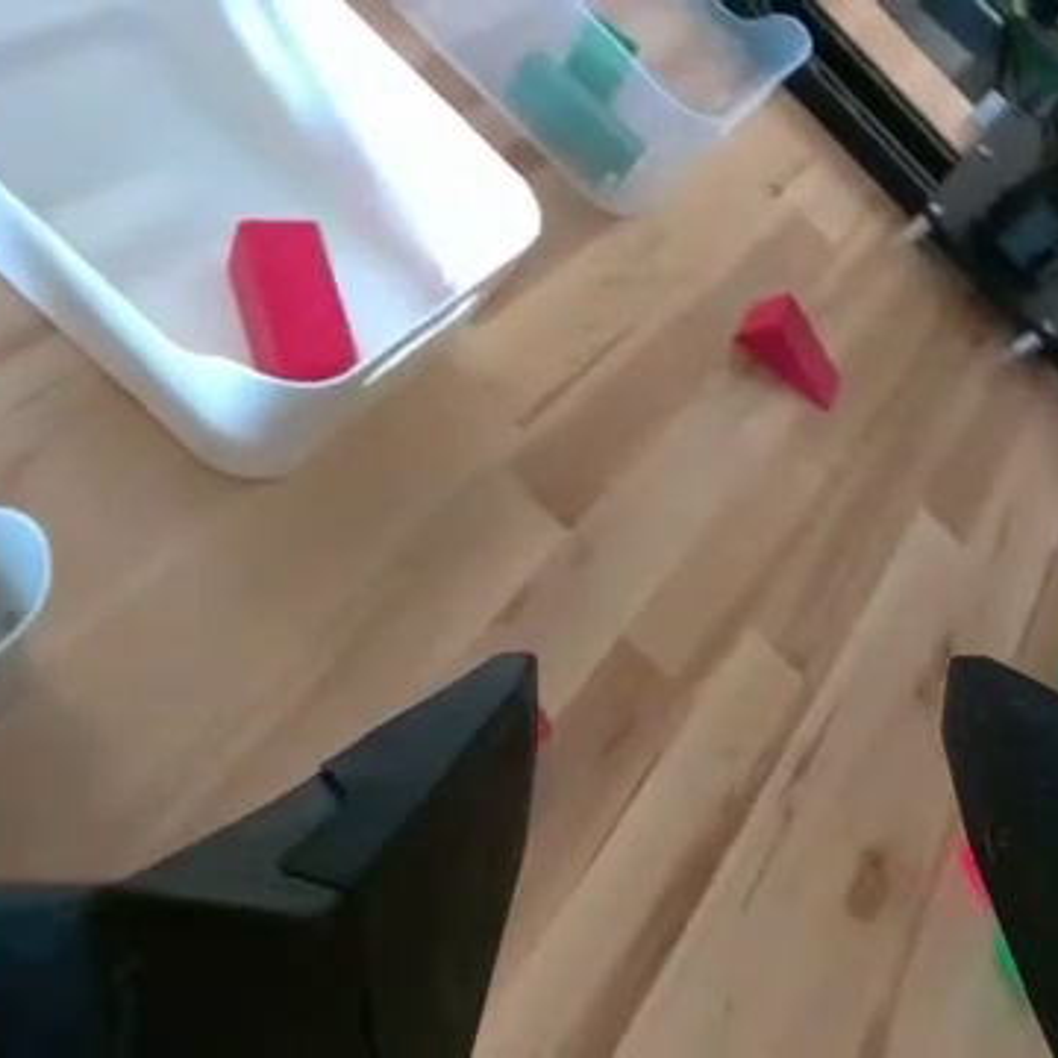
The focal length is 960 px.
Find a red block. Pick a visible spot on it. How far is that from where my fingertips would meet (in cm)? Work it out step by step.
Where the fingertips would meet: pixel (759, 705), depth: about 11.0 cm
Red block: pixel (301, 342), depth: about 34.4 cm
Forward = object depth - fingertip depth = 34.4 - 11.0 = 23.4 cm
Right of the fingertips: about -14.4 cm
Down from the fingertips: about -9.0 cm
Straight-line distance = sqrt(forward^2 + right^2 + down^2) = sqrt(23.4^2 + (-14.4)^2 + (-9.0)^2) = 28.9 cm
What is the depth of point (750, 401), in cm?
49.4
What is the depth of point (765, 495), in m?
0.472
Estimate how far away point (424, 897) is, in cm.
6.8
